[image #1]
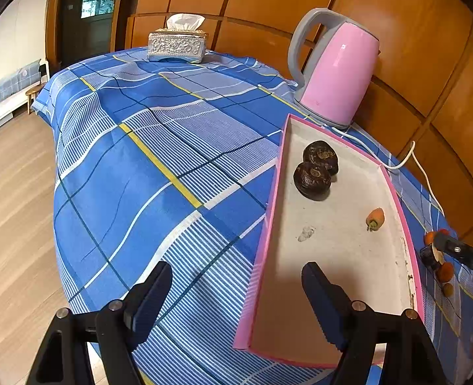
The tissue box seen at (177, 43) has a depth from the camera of 16.9 inches.
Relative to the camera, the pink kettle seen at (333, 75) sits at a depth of 11.9 inches.
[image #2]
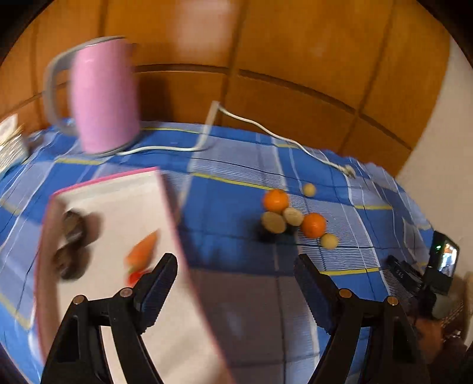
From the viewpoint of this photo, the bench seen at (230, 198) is 10.7 inches away.
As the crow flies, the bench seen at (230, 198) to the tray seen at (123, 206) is 6.2 inches.
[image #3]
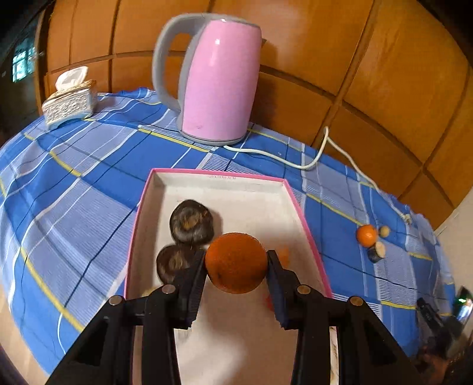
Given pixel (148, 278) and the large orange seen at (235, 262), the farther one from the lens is pixel (148, 278).
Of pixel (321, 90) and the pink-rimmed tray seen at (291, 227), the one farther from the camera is pixel (321, 90).
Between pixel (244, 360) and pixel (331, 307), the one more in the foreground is pixel (331, 307).
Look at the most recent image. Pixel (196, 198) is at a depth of 8.9 inches.
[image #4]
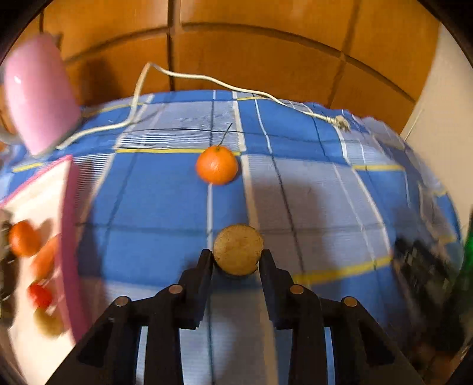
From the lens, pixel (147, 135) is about 8.6 inches away.
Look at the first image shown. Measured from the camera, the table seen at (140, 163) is 7.1 inches away.
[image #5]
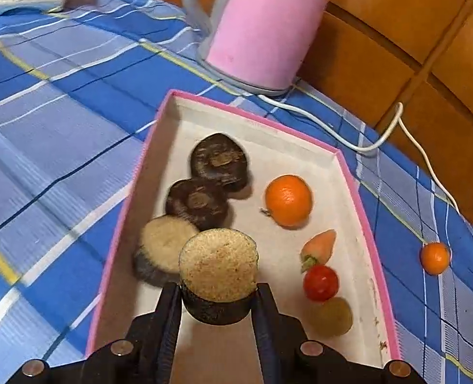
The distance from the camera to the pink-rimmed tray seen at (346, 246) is 9.5 inches.
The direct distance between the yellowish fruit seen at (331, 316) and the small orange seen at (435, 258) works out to 8.4 inches.
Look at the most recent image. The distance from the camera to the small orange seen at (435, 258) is 11.3 inches.
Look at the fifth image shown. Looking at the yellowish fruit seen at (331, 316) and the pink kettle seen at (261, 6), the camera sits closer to the yellowish fruit.
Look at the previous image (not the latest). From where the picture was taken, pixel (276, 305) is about 2.4 inches away.
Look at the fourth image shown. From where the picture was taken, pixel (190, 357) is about 3.2 inches away.
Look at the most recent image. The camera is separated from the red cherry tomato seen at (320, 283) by 7.1 inches.
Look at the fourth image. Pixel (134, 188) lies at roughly 6.5 inches from the camera.
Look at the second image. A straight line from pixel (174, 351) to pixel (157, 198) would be 7.5 inches long.
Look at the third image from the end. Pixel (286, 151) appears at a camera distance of 14.5 inches.
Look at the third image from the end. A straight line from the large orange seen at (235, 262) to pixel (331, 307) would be 2.2 inches long.
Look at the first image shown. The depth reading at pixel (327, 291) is 3.1 inches.
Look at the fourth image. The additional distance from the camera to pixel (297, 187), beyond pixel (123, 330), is 6.1 inches.
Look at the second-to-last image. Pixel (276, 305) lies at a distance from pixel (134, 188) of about 6.5 inches.
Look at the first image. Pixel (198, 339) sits 5.1 inches from the camera.
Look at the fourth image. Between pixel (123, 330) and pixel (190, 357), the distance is 2.9 inches.
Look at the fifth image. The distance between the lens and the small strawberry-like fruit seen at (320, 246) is 8.1 inches.
